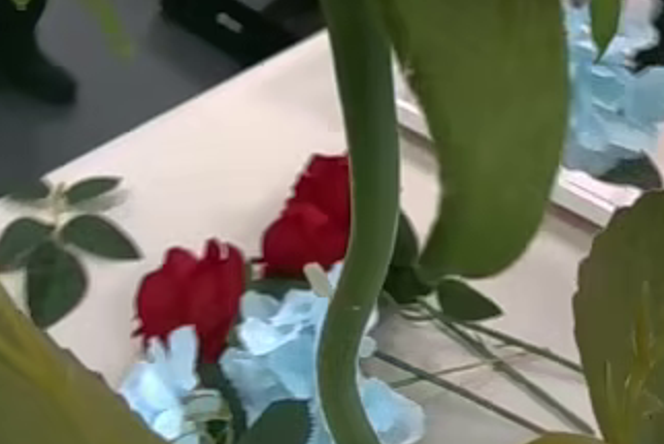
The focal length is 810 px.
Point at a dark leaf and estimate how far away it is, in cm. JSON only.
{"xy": [52, 283], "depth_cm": 54.1}
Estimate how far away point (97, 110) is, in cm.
200.5
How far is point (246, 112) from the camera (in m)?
0.798
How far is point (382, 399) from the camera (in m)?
0.434
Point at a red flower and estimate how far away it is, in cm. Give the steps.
Position in the image: (211, 292)
Opposite edges: (144, 278), (238, 309)
Size in pixels = √((238 - 144)² + (309 - 278)²) = 99 px
Actual size ≈ 6.3 cm
Distance = focal length · actual size / size in pixels = 810 · 6.3 / 99 = 51.5 cm
